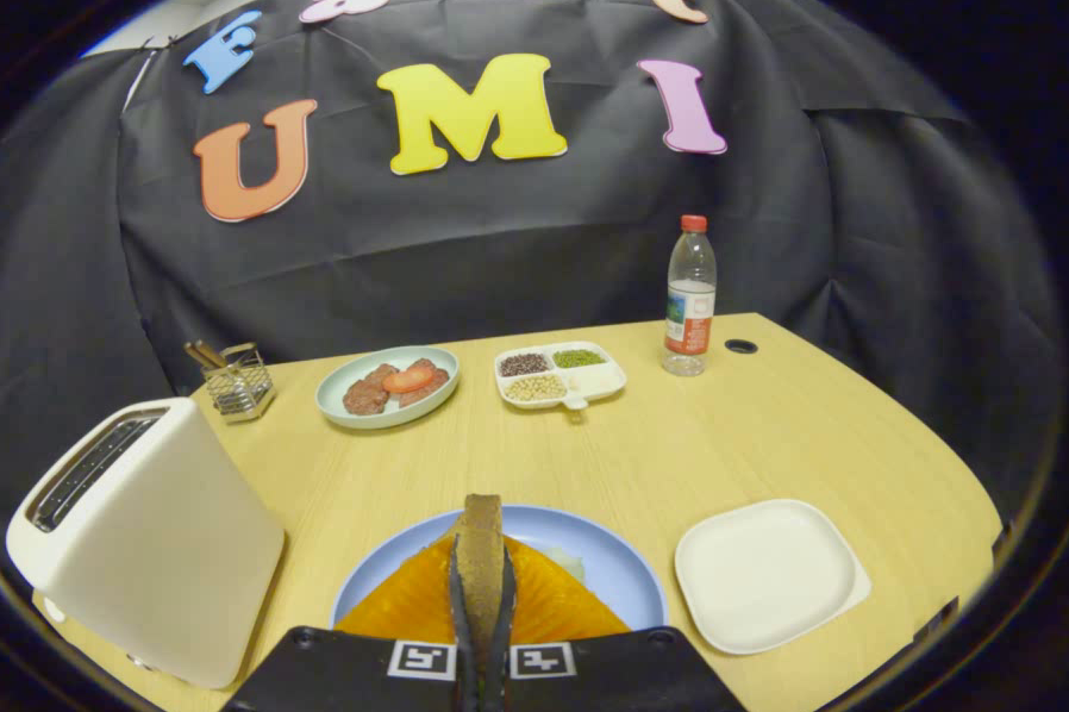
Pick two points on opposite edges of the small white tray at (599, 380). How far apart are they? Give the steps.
Actual size ≈ 16.8 cm
Edge pixels: (496, 384), (622, 370)
Size in pixels = √((622 − 496)² + (384 − 370)²) = 127 px
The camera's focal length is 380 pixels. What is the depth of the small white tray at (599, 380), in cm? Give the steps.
Distance = focal length × actual size ÷ size in pixels = 380 × 16.8 ÷ 127 = 50.3 cm
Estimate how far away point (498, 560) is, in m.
0.113
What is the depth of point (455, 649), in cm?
6.2
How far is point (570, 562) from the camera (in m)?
0.221
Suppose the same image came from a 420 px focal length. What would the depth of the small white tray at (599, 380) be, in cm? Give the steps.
Distance = focal length × actual size ÷ size in pixels = 420 × 16.8 ÷ 127 = 55.6 cm
